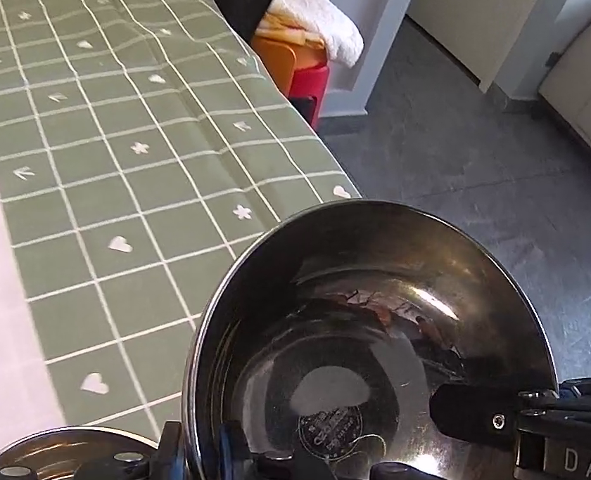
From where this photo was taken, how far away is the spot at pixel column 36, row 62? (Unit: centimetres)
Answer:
47.3
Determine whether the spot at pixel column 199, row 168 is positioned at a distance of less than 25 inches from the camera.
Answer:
Yes.
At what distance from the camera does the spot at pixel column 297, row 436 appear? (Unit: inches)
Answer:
7.3
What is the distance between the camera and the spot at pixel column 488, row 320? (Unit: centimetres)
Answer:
18.5
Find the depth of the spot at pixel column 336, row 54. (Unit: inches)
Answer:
41.6
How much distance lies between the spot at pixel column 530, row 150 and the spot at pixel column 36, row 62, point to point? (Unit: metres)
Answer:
2.203
